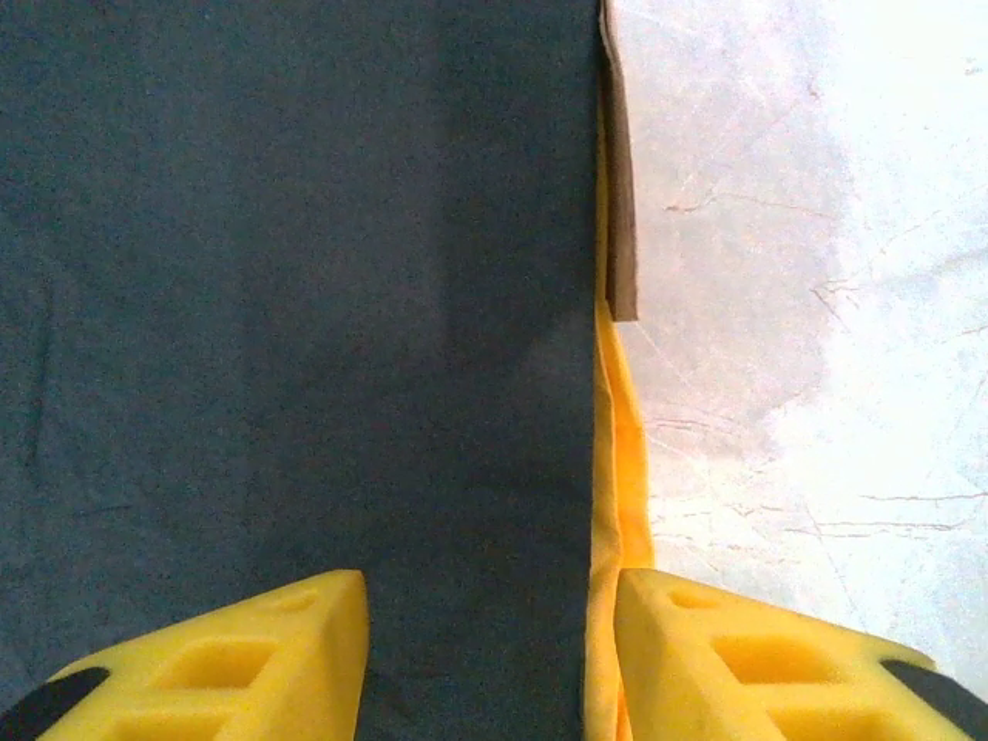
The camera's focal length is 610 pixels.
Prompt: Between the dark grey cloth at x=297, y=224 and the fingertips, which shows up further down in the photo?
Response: the fingertips

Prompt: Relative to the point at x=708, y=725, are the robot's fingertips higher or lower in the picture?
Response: higher

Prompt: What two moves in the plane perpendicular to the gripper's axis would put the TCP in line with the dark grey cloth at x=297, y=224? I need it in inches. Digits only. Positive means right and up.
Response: (-1.1, 2.1)

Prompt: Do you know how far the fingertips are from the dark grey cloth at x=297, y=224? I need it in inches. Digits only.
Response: 2.5

